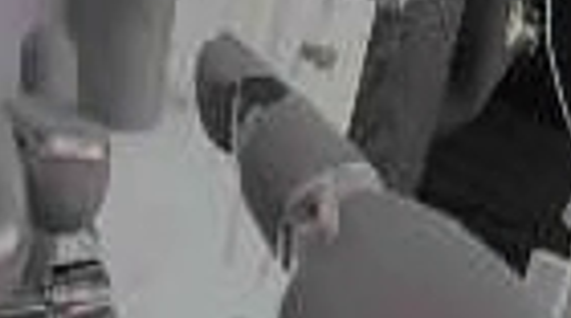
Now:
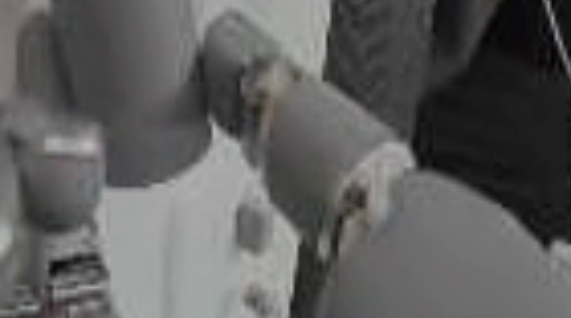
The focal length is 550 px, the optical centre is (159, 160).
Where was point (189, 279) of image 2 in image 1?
[245, 236]
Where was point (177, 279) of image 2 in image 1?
[237, 233]
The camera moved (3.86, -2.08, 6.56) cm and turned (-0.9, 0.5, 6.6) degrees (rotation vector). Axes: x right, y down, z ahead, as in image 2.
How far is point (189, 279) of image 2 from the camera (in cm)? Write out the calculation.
Match in image 1: (245, 236)
Lens distortion: too large to triangulate
Depth by eye ≈ 26.9 cm
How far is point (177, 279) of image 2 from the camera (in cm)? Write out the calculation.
Match in image 1: (237, 233)
Lens distortion: too large to triangulate
Depth by eye ≈ 26.0 cm
